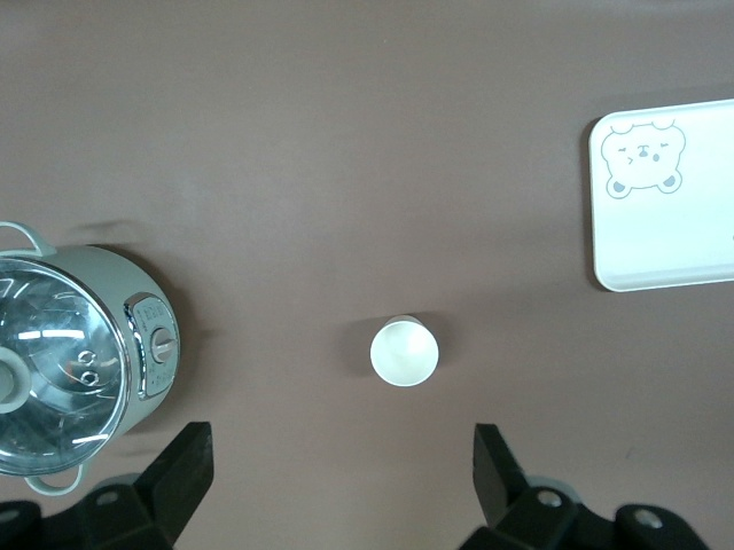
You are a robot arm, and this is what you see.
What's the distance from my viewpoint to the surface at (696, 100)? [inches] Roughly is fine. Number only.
21

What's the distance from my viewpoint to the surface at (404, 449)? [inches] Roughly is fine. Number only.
24

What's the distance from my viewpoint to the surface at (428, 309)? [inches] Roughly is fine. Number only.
23

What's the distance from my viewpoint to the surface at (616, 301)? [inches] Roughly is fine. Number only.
23

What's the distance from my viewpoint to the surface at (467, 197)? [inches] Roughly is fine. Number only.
22

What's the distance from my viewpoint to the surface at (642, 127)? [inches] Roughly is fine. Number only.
21

